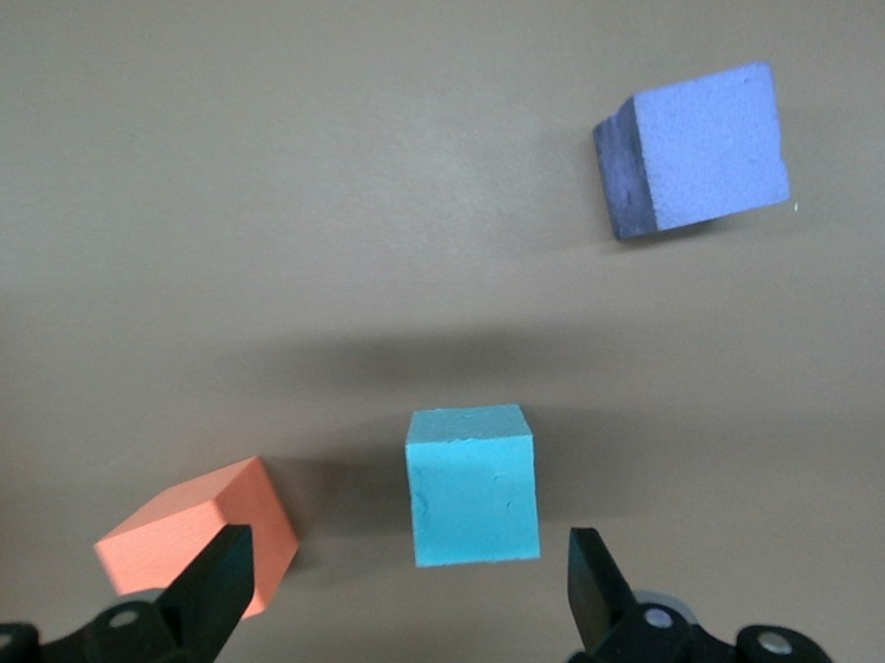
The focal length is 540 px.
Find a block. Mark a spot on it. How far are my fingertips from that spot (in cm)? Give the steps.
Where the fingertips would meet: pixel (413, 539), depth ~ 16.4 cm
Block: pixel (689, 151), depth ~ 22.5 cm
Ahead = object depth - fingertip depth = 22.5 - 16.4 = 6.1 cm
Right of the fingertips ~ 11.3 cm
Down from the fingertips ~ -14.1 cm
Total distance = sqrt(ahead**2 + right**2 + down**2) = sqrt(6.1**2 + 11.3**2 + (-14.1)**2) = 19.1 cm
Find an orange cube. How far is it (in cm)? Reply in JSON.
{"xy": [148, 549], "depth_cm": 24.5}
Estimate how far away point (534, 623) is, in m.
0.318
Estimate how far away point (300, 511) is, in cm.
30.7
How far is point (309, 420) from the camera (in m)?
0.299
